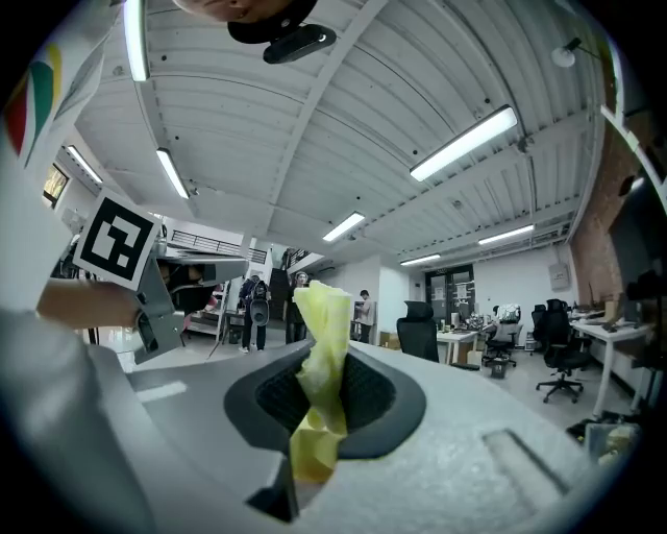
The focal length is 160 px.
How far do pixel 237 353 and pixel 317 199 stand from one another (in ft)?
10.24

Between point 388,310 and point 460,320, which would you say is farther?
point 388,310

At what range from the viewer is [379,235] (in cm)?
373.7

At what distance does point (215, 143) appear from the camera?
150.2cm

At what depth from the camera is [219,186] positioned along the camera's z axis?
2347mm

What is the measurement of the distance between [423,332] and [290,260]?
5932 mm

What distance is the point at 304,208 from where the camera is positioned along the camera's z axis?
2966 mm

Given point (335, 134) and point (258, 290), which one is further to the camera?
point (258, 290)

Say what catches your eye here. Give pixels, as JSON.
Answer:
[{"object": "cloth", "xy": [321, 360]}]

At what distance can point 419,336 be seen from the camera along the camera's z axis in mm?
1106

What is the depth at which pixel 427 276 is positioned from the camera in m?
5.22

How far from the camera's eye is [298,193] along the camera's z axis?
255.4 cm

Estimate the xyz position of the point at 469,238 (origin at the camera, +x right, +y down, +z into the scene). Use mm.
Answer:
(3317, -590, 2978)

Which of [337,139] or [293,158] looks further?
[293,158]

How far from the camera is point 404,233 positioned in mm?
3471

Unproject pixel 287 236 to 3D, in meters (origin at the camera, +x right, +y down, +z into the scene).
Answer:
(-1.189, -0.755, 4.275)

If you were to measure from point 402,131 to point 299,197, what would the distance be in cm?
190.6

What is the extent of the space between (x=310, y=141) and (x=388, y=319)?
4.47m
